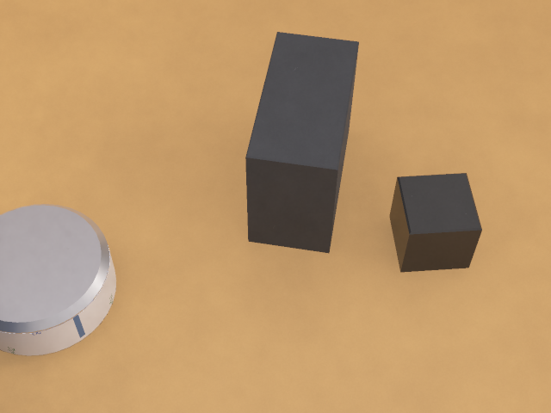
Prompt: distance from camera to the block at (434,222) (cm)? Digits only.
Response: 47.8

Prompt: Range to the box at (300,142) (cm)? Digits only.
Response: 46.0

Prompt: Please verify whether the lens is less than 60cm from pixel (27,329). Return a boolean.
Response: true

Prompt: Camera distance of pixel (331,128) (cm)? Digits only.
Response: 46.7

